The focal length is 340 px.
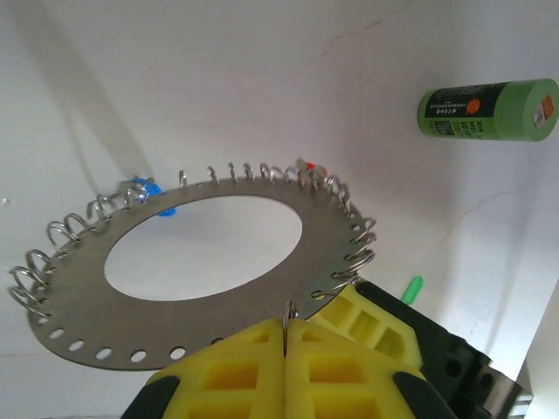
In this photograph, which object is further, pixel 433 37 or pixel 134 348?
pixel 433 37

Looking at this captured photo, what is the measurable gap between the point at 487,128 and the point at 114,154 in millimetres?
303

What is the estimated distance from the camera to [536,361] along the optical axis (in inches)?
24.98

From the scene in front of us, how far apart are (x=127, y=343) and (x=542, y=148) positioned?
555mm

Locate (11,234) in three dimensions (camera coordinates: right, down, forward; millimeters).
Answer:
(-180, 17, 228)

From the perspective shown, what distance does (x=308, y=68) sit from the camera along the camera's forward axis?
0.957ft

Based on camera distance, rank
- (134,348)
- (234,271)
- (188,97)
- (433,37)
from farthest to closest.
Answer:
(433,37) → (234,271) → (188,97) → (134,348)

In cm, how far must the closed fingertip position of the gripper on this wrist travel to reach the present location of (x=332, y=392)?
3.5

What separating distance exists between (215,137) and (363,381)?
9.25 inches

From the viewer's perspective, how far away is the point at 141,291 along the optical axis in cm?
27.4

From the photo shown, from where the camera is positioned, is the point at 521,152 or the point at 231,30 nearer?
the point at 231,30

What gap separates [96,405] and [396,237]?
32.6 centimetres

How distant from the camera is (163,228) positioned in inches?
10.65

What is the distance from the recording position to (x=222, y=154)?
27.7 cm

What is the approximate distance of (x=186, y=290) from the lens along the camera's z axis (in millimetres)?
291

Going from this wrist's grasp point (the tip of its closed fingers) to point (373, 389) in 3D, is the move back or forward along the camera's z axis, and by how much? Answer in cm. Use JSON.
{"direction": "back", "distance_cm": 3.4}

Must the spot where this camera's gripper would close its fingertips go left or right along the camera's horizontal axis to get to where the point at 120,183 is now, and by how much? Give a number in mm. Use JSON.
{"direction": "left", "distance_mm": 118}

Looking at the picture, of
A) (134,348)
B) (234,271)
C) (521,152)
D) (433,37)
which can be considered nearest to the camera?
(134,348)

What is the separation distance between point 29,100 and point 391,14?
301 mm

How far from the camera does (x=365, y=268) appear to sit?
37.3 cm

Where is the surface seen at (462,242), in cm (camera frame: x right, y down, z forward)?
(23.2, 4.2, 43.5)

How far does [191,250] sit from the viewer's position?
0.28m

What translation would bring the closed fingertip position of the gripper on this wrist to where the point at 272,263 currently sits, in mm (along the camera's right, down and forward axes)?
(-9, 16, 228)

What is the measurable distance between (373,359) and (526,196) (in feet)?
1.71

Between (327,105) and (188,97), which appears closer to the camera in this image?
(188,97)

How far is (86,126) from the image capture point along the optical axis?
0.23 meters

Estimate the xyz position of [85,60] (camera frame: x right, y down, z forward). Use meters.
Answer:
(-0.128, -0.097, 0.223)
